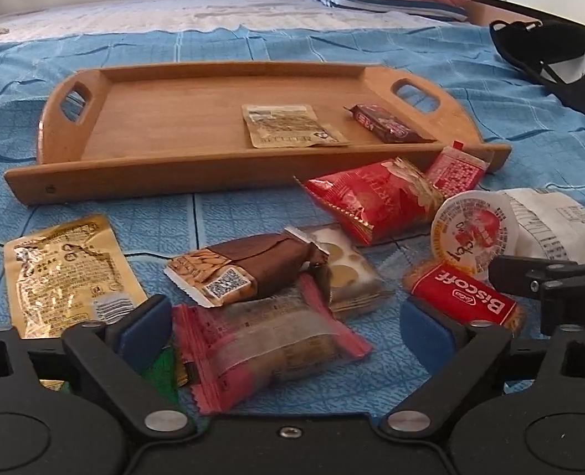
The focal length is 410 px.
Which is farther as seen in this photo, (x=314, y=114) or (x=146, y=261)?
(x=314, y=114)

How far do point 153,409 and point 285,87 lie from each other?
0.413 m

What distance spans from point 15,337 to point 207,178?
0.594 feet

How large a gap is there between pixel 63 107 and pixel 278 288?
0.951 feet

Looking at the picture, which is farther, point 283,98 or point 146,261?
point 283,98

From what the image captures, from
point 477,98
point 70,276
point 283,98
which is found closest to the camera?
point 70,276

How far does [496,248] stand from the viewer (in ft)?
0.655

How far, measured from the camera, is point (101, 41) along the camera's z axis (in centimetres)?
63.8

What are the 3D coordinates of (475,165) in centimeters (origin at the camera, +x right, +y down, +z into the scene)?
(12.9, -4.9, 27.0)

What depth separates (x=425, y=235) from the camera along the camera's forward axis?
9.24 inches

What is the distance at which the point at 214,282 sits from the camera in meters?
0.170

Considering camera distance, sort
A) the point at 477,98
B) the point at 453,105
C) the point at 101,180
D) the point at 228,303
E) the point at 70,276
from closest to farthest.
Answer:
the point at 228,303, the point at 70,276, the point at 101,180, the point at 453,105, the point at 477,98

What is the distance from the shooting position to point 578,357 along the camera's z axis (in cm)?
7.9

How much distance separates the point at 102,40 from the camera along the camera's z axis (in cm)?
64.5

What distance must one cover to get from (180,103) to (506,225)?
299 mm

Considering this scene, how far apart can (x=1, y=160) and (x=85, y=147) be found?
7.4cm

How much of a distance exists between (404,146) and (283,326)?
0.598ft

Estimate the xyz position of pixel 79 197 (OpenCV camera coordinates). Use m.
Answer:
(-0.133, -0.023, 0.234)

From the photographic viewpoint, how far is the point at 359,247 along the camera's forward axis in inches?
8.73

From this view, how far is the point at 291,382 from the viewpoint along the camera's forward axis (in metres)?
0.151

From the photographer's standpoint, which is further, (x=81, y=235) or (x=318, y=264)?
(x=81, y=235)

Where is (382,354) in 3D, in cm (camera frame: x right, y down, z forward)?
(3.7, 4.9, 16.5)

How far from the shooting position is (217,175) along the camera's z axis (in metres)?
0.252
